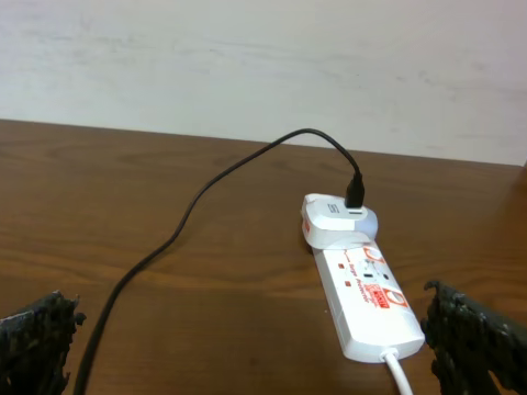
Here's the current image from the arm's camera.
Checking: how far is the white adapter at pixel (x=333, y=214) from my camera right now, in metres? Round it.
0.35 metres
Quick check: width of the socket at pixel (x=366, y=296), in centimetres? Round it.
7 centimetres
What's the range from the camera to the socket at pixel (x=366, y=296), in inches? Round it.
12 inches
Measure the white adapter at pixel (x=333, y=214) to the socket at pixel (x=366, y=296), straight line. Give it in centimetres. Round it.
8 centimetres
